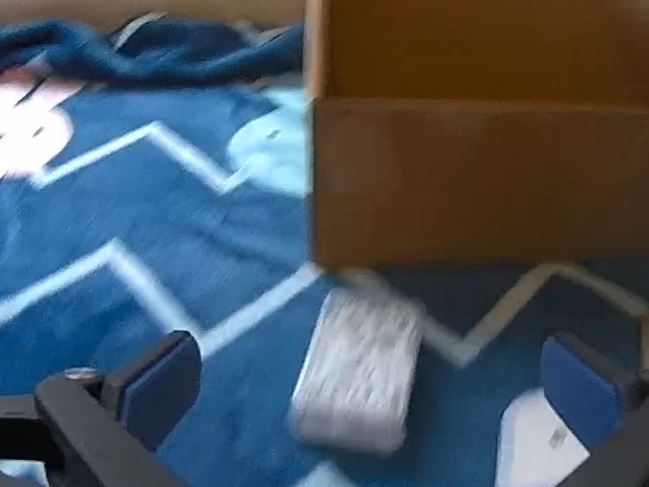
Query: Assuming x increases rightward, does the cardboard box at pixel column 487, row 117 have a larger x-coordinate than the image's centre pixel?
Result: yes
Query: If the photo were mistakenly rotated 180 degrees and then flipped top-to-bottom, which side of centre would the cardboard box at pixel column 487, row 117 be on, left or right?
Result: left
